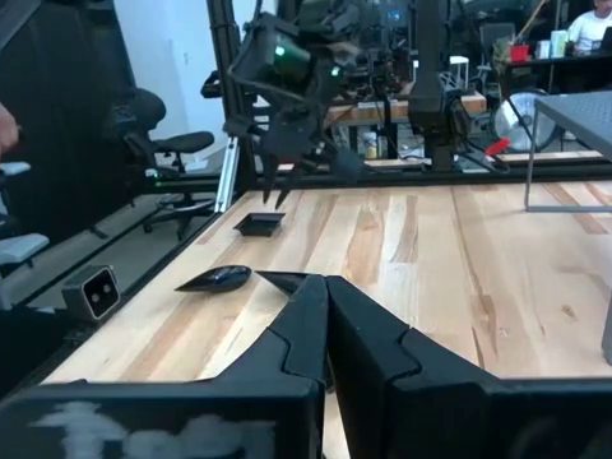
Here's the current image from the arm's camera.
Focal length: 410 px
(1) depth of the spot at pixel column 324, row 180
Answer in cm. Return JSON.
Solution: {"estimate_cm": 79.3}
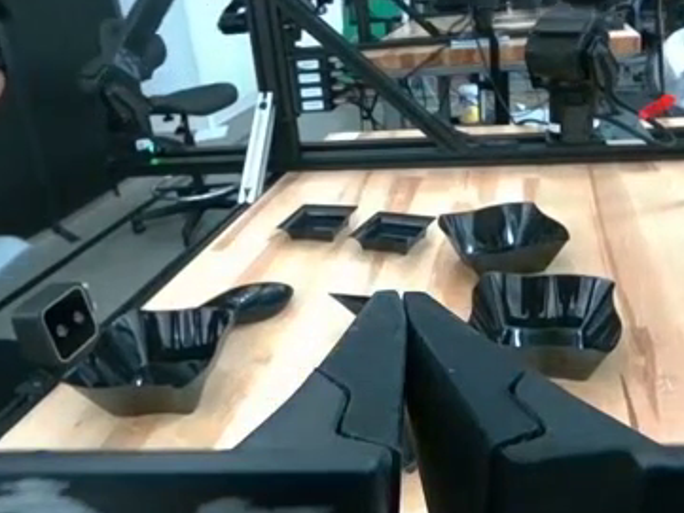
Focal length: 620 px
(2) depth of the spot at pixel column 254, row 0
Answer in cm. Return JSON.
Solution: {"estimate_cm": 74.5}
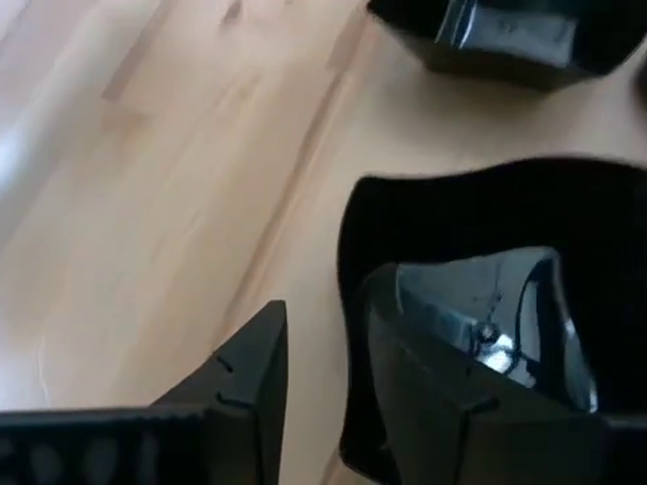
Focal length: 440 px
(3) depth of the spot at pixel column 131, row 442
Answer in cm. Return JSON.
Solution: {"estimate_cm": 3.4}
